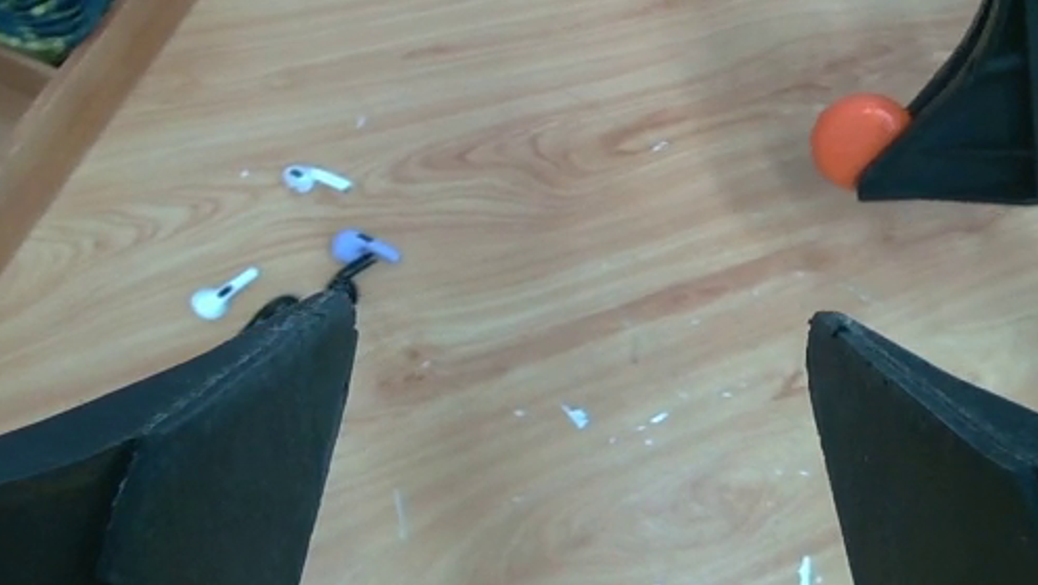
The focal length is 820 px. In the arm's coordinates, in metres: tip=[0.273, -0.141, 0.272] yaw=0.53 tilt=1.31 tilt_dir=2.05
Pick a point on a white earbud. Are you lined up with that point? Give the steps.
White earbud: pixel (211, 301)
Going straight down, the gripper lands at: (478, 484)
Error right in the image ~ -0.130 m
Error up in the image ~ 0.074 m
Image right, in the arm's axes = (cos(yaw), sin(yaw)) = (cos(0.53), sin(0.53)) = (0.863, 0.506)
Image up, in the arm's axes = (-sin(yaw), cos(yaw)) = (-0.506, 0.863)
Move = error right * image right + error up * image up = -0.130 * (0.863, 0.506) + 0.074 * (-0.506, 0.863) = (-0.150, -0.002) m
Target = tip + move = (0.273, -0.141) + (-0.150, -0.002) = (0.123, -0.143) m
Length of the move = sqrt((-0.150)**2 + (-0.002)**2) = 0.150 m
Lined up (within 0.02 m)? 0.150 >= 0.02, so no
